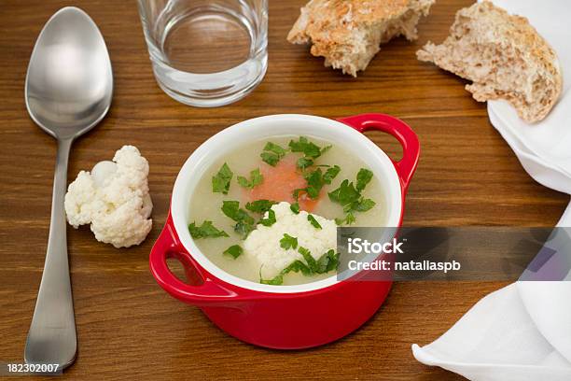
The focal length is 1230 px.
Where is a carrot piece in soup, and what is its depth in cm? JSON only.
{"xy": [283, 185], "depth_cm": 60.0}
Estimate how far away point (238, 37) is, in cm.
72.6
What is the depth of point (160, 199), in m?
0.64
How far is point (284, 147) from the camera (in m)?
0.62
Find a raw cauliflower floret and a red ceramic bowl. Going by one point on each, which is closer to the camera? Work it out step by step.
Raw cauliflower floret: pixel (113, 199), depth ≈ 60.8 cm
Red ceramic bowl: pixel (270, 301), depth ≈ 54.8 cm
Comparison: 54.8 < 60.8
Closer: red ceramic bowl
